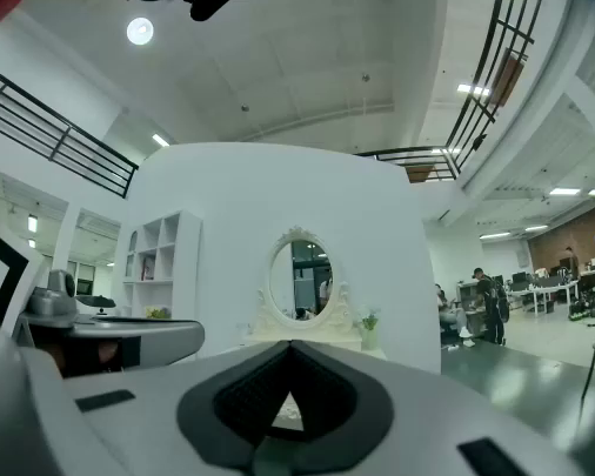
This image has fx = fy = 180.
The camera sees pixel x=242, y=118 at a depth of 446 centimetres.
